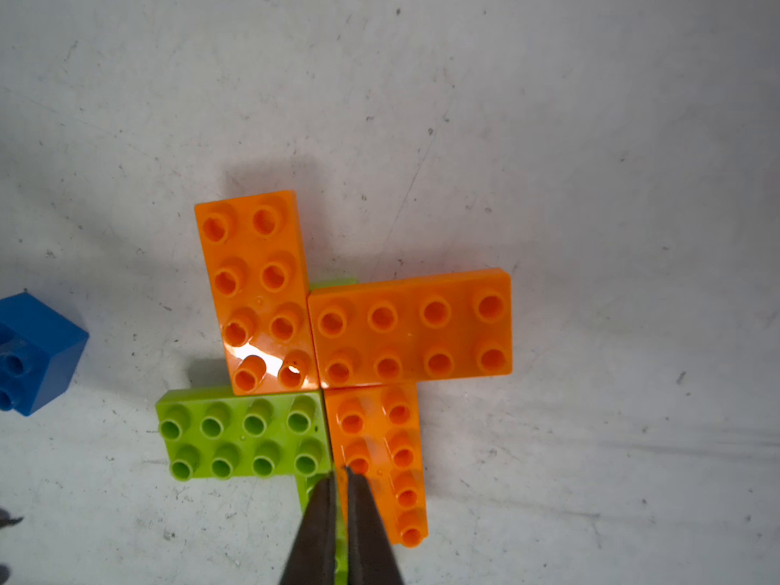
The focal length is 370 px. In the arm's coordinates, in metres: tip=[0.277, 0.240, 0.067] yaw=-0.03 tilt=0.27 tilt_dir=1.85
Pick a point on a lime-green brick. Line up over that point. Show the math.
Lime-green brick: at (228, 435)
Going straight down, the gripper lands at: (354, 429)
Offset right in the image ≈ -0.047 m
Offset up in the image ≈ -0.008 m
Image right, in the arm's axes = (cos(yaw), sin(yaw)) = (cos(-0.03), sin(-0.03)) = (1.000, -0.030)
Image up, in the arm's axes = (-sin(yaw), cos(yaw)) = (0.030, 1.000)
Move = offset right * image right + offset up * image up = -0.047 * (1.000, -0.030) + (-0.008) * (0.030, 1.000) = (-0.047, -0.007) m
Goal = tip + move = (0.277, 0.240) + (-0.047, -0.007) = (0.230, 0.233) m
Length of the move = sqrt((-0.047)^2 + (-0.007)^2) = 0.048 m
Already lined up (within 0.02 m)? 0.048 >= 0.02, so no
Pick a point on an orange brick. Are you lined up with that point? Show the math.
Orange brick: at (250, 231)
Going straight down, the gripper lands at: (354, 429)
Offset right in the image ≈ -0.034 m
Offset up in the image ≈ 0.062 m
Image right, in the arm's axes = (cos(yaw), sin(yaw)) = (cos(-0.03), sin(-0.03)) = (1.000, -0.030)
Image up, in the arm's axes = (-sin(yaw), cos(yaw)) = (0.030, 1.000)
Move = offset right * image right + offset up * image up = -0.034 * (1.000, -0.030) + 0.062 * (0.030, 1.000) = (-0.032, 0.063) m
Goal = tip + move = (0.277, 0.240) + (-0.032, 0.063) = (0.245, 0.303) m
Length of the move = sqrt((-0.032)^2 + 0.063^2) = 0.071 m
Lined up (within 0.02 m)? 0.071 >= 0.02, so no
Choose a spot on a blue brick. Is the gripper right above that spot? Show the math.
Blue brick: at (25, 347)
Going straight down, the gripper lands at: (354, 429)
Offset right in the image ≈ -0.123 m
Offset up in the image ≈ 0.020 m
Image right, in the arm's axes = (cos(yaw), sin(yaw)) = (cos(-0.03), sin(-0.03)) = (1.000, -0.030)
Image up, in the arm's axes = (-sin(yaw), cos(yaw)) = (0.030, 1.000)
Move = offset right * image right + offset up * image up = -0.123 * (1.000, -0.030) + 0.020 * (0.030, 1.000) = (-0.122, 0.024) m
Goal = tip + move = (0.277, 0.240) + (-0.122, 0.024) = (0.155, 0.264) m
Length of the move = sqrt((-0.122)^2 + 0.024^2) = 0.124 m
Lined up (within 0.02 m)? 0.124 >= 0.02, so no
